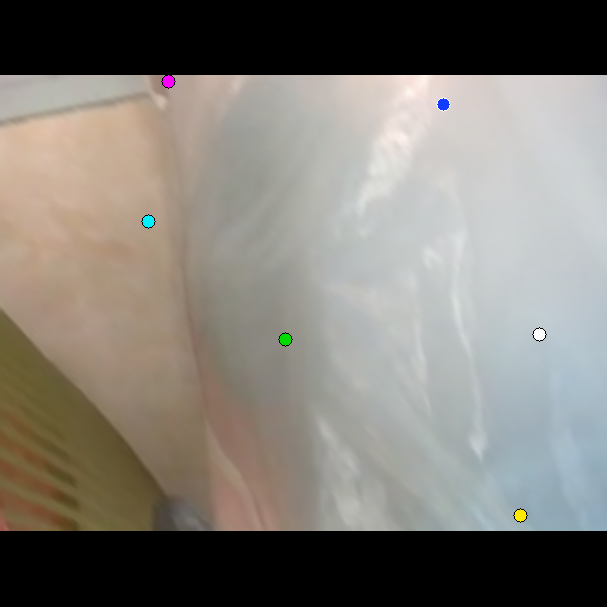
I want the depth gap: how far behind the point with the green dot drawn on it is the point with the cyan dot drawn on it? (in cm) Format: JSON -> {"answer_cm": 25.6}
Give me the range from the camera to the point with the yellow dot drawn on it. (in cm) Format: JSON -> {"answer_cm": 21.4}
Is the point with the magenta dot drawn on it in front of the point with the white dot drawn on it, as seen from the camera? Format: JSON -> {"answer": false}
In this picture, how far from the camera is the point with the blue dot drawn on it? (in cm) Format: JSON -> {"answer_cm": 22.7}
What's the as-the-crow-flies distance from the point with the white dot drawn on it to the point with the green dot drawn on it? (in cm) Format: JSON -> {"answer_cm": 5.9}
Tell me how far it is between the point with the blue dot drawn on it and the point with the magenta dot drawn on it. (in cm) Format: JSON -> {"answer_cm": 13.0}
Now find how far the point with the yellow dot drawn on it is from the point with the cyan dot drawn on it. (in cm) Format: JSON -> {"answer_cm": 31.9}
